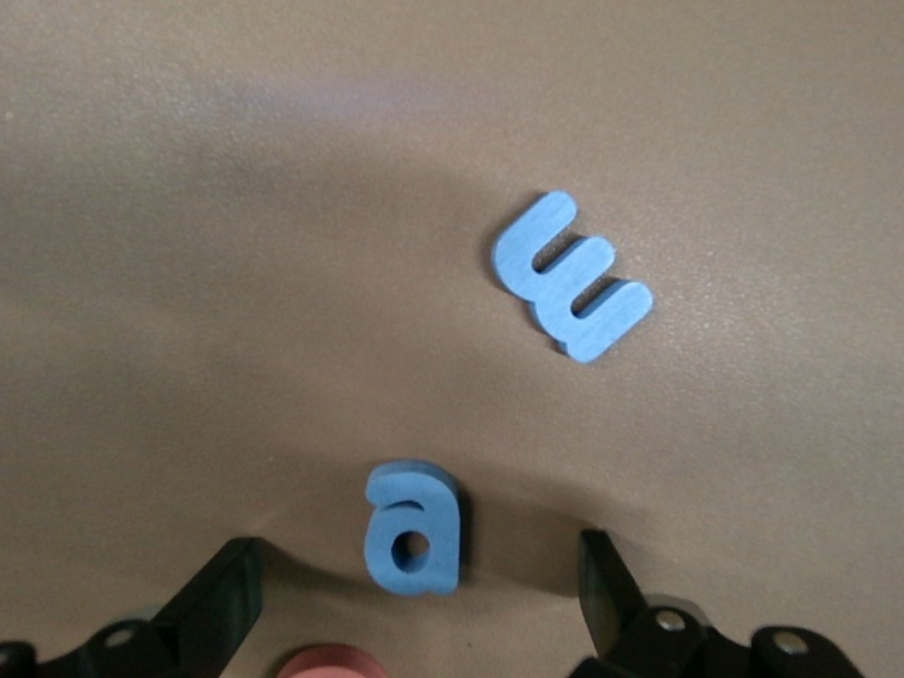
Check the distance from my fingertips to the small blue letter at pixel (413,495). 38 mm
